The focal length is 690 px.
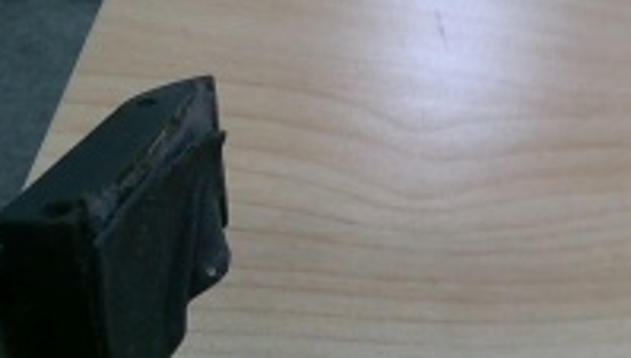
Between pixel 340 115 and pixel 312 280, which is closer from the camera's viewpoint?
pixel 312 280

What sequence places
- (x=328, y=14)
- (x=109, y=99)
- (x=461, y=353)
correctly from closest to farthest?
1. (x=461, y=353)
2. (x=109, y=99)
3. (x=328, y=14)

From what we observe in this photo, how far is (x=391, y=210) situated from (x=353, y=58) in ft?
0.19

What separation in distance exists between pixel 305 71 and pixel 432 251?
67 mm

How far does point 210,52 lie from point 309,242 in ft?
0.23

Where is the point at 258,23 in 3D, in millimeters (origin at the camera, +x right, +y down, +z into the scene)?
(-17, -47, 209)

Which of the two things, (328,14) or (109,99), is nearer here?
(109,99)

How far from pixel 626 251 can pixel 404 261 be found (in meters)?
0.06

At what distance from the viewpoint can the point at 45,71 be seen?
44.76 inches

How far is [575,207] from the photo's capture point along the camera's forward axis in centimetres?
17.1

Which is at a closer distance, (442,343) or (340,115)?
(442,343)

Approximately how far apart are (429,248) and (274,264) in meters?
0.04

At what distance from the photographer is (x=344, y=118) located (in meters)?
0.18

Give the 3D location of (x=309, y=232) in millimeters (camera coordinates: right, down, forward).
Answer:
(-1, 12, 158)

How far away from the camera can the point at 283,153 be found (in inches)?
6.84

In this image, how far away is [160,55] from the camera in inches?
7.63

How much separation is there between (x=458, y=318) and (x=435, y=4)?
0.12 m

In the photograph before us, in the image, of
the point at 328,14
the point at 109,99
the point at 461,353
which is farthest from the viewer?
the point at 328,14

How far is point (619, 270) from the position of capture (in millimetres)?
159

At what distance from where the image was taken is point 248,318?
14.3 cm

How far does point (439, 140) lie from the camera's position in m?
0.18

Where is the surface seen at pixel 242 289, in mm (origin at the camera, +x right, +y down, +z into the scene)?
(-14, 22, 147)

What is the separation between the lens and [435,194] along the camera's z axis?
170 mm
